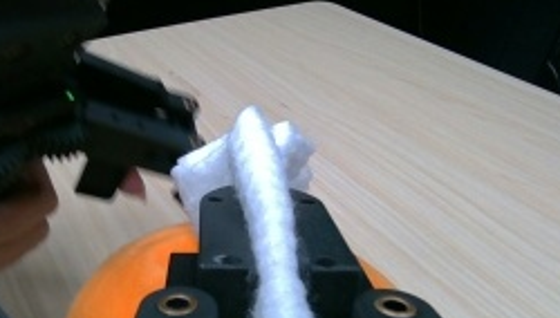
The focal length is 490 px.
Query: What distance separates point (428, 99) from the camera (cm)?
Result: roughly 49.2 centimeters
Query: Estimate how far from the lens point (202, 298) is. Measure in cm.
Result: roughly 6.8 centimeters
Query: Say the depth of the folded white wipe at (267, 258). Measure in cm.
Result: roughly 8.4 centimeters
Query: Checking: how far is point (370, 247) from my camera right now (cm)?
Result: roughly 30.5 centimeters
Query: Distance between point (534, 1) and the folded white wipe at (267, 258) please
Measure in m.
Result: roughly 1.707 meters
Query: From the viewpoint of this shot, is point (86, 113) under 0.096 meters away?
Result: nope
